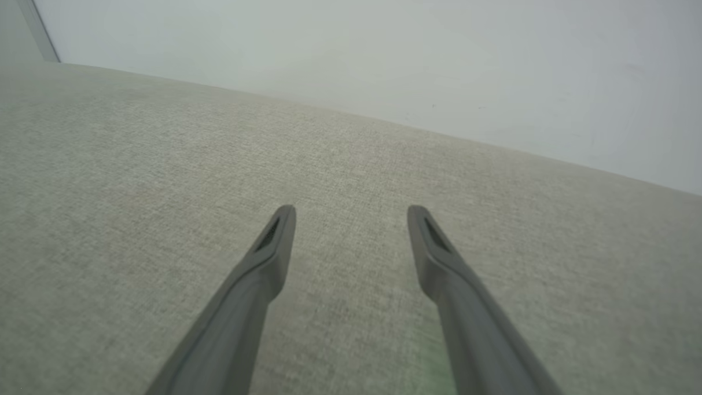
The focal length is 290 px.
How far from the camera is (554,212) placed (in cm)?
17.3

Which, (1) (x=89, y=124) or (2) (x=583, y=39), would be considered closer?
(1) (x=89, y=124)

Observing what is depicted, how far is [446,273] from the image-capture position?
3.04 inches

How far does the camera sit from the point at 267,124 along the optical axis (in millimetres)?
239

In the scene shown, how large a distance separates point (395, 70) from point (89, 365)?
469 mm

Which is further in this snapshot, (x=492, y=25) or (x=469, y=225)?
(x=492, y=25)

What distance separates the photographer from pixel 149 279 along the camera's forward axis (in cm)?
10.9

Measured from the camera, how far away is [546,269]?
0.438ft

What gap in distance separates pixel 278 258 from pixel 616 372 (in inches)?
5.05

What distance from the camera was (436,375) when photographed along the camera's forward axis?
9.2 cm

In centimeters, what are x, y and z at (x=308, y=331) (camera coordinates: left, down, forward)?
(1.5, 4.8, 10.0)

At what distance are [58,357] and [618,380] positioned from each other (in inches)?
7.56

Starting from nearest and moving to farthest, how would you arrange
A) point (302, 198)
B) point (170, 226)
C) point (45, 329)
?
point (45, 329) < point (170, 226) < point (302, 198)

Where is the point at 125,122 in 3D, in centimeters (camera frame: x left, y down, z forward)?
(17.9, -6.0, 21.6)

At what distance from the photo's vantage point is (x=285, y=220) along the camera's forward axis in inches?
3.87

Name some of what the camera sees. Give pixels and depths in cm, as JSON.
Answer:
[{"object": "pale wall", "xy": [383, 62], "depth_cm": 44.5}]

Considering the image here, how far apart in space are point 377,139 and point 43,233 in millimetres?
215

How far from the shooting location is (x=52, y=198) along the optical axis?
139 mm
